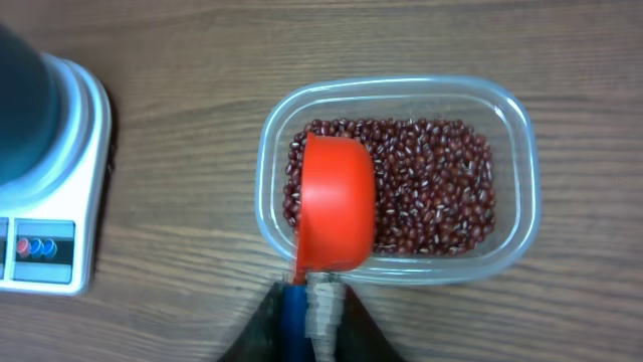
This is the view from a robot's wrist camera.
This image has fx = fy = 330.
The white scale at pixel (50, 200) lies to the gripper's left.
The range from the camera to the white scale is twenty-nine centimetres.
